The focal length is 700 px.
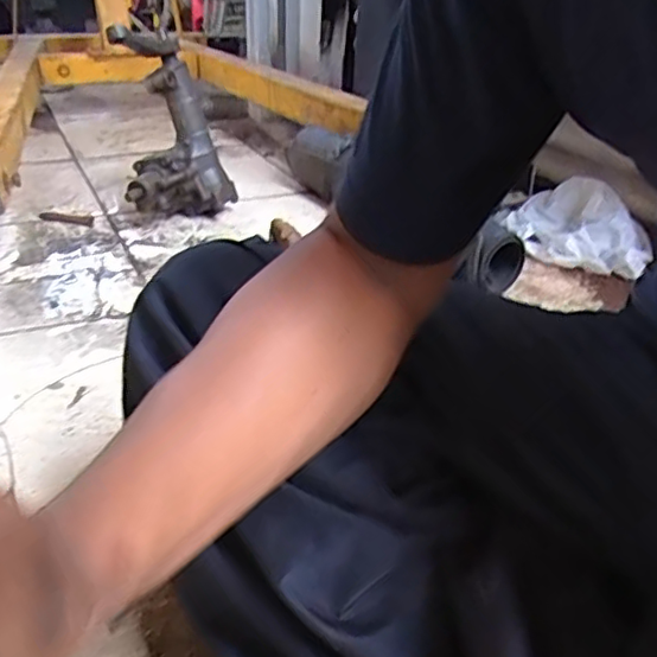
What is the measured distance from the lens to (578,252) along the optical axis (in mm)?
1070

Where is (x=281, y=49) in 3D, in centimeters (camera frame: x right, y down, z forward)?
(-11.7, -69.7, 173.8)

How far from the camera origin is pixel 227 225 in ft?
4.024

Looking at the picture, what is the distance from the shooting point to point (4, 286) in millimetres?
972

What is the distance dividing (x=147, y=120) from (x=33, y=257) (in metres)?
0.956

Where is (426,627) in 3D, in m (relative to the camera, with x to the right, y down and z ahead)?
(0.049, 0.151, 0.351)

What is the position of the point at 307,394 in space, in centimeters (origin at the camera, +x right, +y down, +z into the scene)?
(-1.0, 3.1, 32.7)

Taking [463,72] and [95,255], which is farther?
[95,255]

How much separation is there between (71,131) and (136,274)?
966 millimetres

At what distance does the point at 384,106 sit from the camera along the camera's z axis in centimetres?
34.8

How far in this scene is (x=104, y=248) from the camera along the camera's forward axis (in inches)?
44.05

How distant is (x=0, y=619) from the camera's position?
17.4 centimetres

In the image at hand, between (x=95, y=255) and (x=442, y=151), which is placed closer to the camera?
(x=442, y=151)

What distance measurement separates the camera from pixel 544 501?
15.90 inches

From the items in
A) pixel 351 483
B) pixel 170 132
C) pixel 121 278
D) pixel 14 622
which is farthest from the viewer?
pixel 170 132

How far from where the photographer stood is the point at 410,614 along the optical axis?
0.356m

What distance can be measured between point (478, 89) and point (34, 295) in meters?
0.806

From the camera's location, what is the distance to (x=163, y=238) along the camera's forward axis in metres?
1.166

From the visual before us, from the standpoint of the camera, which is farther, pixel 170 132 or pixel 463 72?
pixel 170 132

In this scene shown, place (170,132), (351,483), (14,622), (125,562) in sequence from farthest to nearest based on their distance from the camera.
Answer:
(170,132) → (351,483) → (125,562) → (14,622)

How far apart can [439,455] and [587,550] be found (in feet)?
0.313

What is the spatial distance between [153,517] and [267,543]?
11.9 cm

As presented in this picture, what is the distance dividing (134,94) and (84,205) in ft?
3.810
